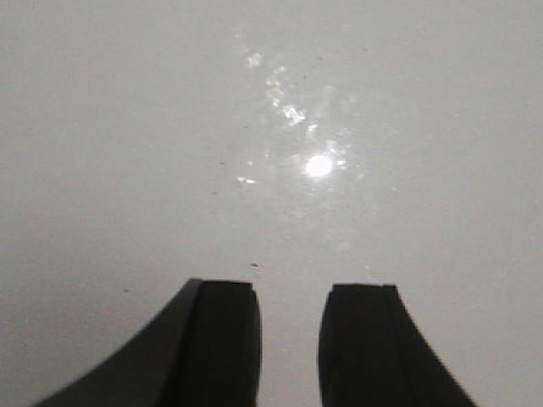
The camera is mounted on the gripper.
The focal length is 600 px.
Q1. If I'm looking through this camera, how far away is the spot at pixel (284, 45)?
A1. Its depth is about 41 centimeters.

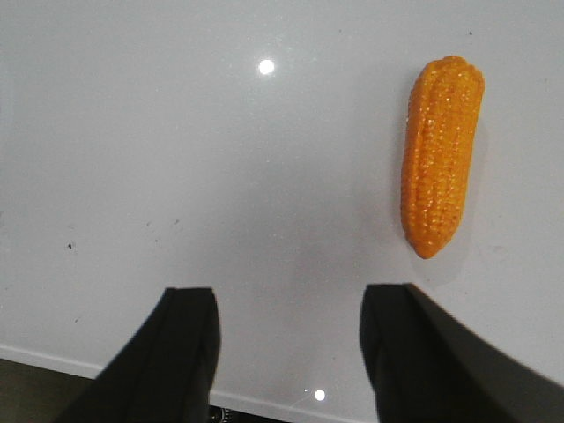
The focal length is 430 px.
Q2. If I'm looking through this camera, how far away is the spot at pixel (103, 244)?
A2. Its depth is about 33 centimeters.

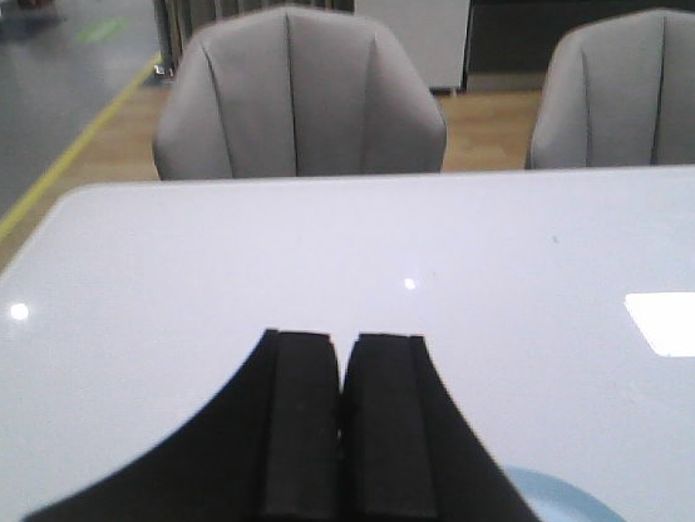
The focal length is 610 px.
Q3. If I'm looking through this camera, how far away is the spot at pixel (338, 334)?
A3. Its depth is about 59 centimeters.

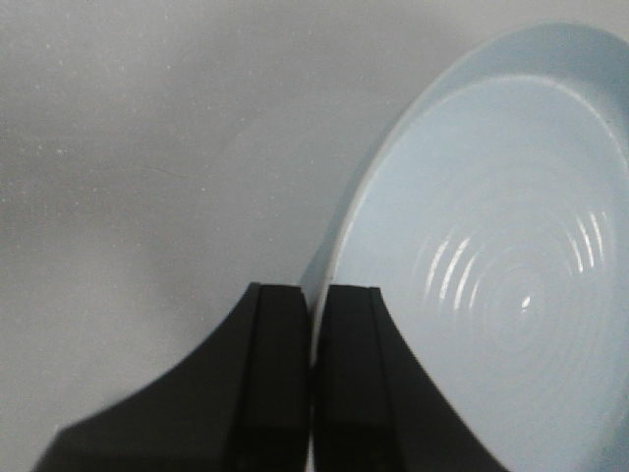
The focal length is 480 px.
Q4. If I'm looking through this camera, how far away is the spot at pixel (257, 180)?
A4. Its depth is about 18 centimeters.

